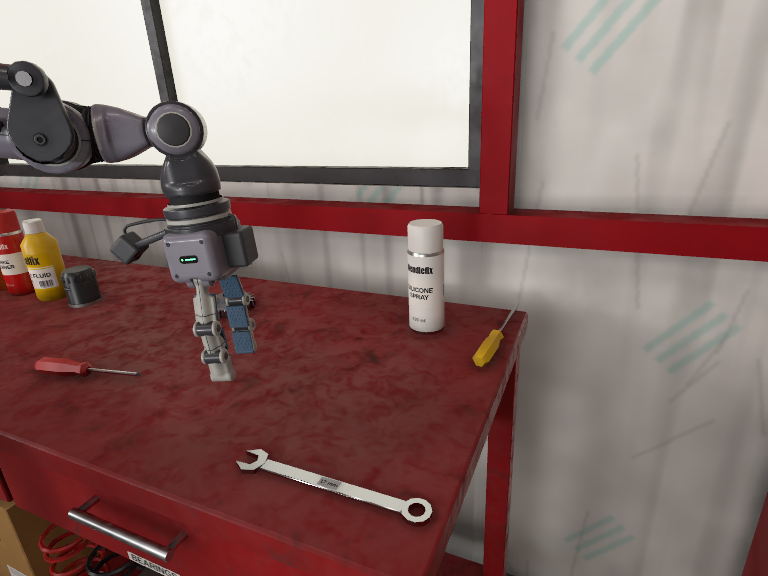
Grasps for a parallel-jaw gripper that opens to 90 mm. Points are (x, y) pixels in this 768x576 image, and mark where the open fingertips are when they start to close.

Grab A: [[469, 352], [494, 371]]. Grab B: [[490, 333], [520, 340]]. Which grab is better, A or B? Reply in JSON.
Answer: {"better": "A", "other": "misses"}

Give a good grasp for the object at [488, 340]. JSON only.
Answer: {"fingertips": [[473, 345], [503, 366]]}

